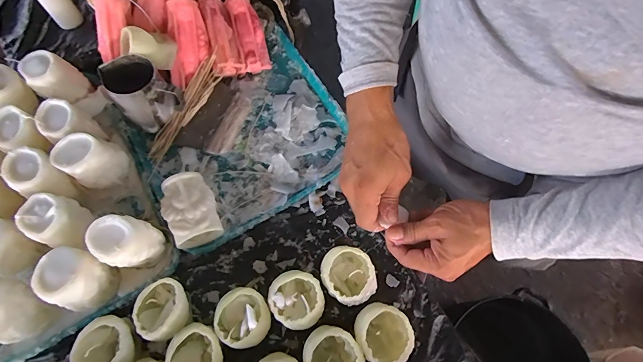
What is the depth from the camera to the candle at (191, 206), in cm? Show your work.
Opposite edges: (177, 173), (201, 245)
Physical size parallel to the image plane ≈ 12.0 cm
Size in the image = √((201 − 177)² + (245 − 173)²) = 76 px
Focal length ≈ 350 px
Distance = focal length × physical size / size in the image = 350 × 12.0 / 76 = 55.3 cm
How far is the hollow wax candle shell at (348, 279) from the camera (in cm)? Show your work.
Opposite edges: (348, 246), (348, 306)
Physical size parallel to the image plane ≈ 8.6 cm
Size in the image = 306 − 246 = 60 px
Distance = focal length × physical size / size in the image = 350 × 8.6 / 60 = 50.2 cm
